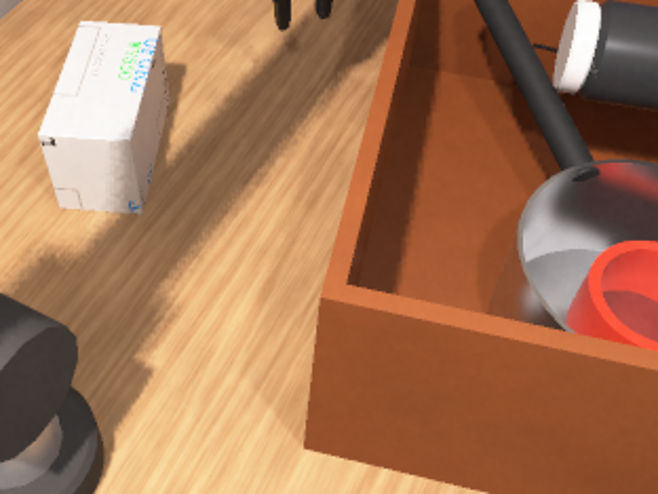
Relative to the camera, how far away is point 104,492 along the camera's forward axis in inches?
18.74

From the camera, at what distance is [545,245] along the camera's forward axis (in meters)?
0.599

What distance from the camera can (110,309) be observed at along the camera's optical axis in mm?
558

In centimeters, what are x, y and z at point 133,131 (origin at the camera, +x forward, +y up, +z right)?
(56.2, 8.2, -14.0)

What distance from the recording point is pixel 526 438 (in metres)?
0.432

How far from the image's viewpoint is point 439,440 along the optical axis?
455 millimetres

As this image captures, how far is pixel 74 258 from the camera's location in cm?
58.3

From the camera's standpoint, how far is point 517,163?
0.672 metres

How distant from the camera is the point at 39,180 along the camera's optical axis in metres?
0.628

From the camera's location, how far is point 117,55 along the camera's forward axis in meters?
0.606
